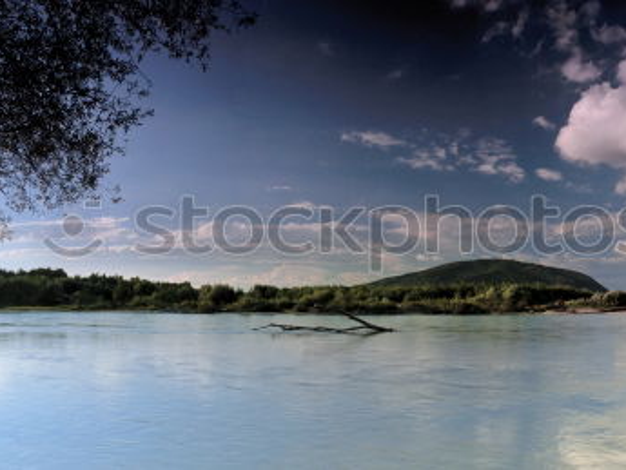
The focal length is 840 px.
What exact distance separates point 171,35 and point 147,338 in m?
28.8

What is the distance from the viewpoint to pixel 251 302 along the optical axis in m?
59.1

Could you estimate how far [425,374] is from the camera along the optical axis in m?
19.4

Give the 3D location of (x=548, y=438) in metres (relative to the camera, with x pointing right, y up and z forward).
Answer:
(3.23, -2.77, 11.32)

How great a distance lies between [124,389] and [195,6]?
42.3 ft

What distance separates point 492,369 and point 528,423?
317 inches

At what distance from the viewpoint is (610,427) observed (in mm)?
12048

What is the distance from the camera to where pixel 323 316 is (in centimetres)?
5343

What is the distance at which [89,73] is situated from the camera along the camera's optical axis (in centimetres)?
754

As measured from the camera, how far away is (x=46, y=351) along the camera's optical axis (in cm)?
2899

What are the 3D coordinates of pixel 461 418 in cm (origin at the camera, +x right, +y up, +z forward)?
(239, -293, 1333)

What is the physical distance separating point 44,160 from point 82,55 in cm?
123

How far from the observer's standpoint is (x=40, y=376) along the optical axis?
2130 cm

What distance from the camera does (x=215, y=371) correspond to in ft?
70.9

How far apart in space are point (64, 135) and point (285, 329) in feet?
104

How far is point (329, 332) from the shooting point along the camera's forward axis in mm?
37660

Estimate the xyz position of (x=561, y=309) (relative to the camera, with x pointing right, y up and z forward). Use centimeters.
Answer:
(1641, -489, 5456)
